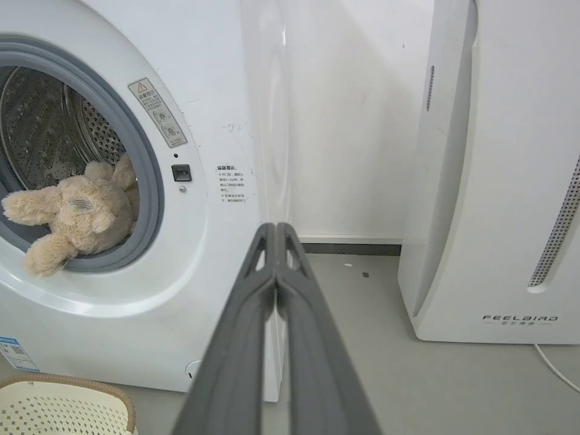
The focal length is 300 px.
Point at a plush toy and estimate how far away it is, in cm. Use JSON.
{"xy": [84, 207], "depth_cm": 45.9}
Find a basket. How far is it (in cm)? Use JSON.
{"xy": [36, 403], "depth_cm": 51.0}
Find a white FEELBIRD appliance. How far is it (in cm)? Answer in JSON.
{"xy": [530, 234], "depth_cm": 48.6}
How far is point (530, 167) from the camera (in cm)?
43.6
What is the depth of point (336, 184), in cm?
88.5
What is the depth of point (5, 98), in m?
0.46
